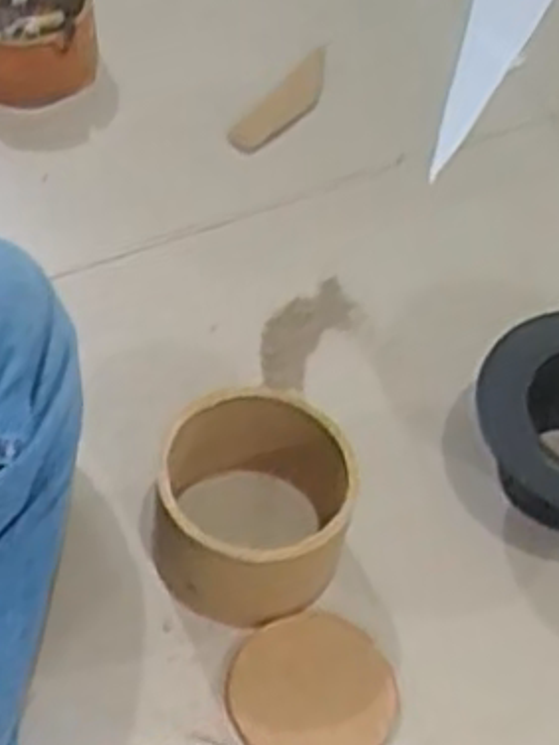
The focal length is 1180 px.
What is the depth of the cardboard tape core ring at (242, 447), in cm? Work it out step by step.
Opposite edges: (250, 391), (250, 629)
Actual size ~ 10.4 cm
Size in pixels = 629 - 391 = 238 px
Depth = focal length * actual size / size in pixels = 1180 * 10.4 / 238 = 51.6 cm
